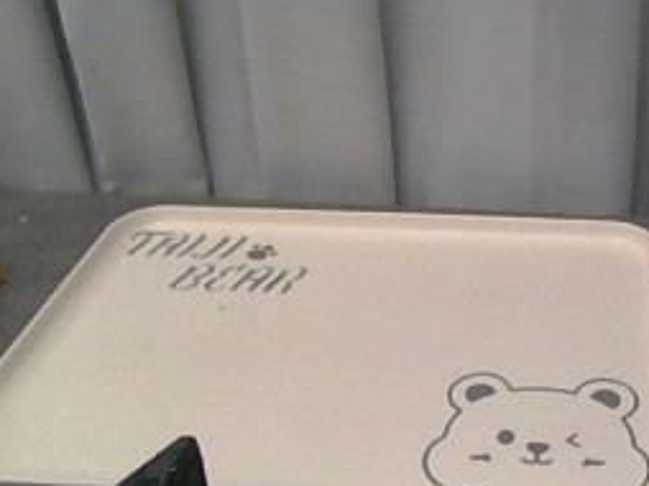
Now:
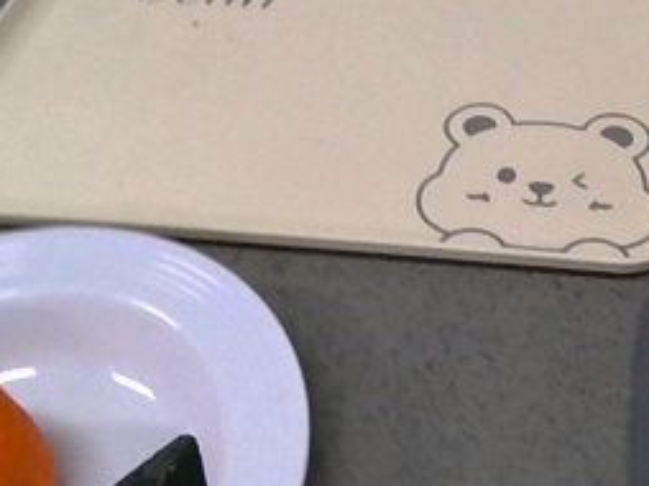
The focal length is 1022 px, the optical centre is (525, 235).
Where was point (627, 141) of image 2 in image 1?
[615, 403]
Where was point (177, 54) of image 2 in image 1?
[204, 336]
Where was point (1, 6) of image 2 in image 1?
[45, 297]
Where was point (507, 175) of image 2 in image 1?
[506, 436]
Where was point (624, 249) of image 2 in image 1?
out of view
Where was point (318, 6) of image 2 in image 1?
[332, 290]
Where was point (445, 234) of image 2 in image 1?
out of view
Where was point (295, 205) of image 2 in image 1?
[310, 470]
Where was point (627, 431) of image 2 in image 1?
out of view
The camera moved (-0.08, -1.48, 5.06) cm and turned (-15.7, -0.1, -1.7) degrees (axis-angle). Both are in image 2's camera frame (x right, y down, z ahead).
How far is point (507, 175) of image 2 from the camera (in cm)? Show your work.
Same point in image 1: (506, 436)
Lens distortion: small
Corrected for the turn = (506, 436) rotated by (15.7, 0.1, 1.7) degrees = (506, 153)
Disparity in y = 153 - 175 = -22 px
Pixels from centre = 153 - 235 = -82 px
Depth = (focal length · move down - pixels from centre · move ahead) / disparity = (1022 · (-1.48) - (-82) · 5.06) / (-22) = (-1512.56 - (-414.92)) / (-22) = -1097.64 / (-22) = 49.9 cm
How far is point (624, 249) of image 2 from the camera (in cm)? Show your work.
Same point in image 1: out of view, so can't triangulate
Depth ≈ 46.2 cm
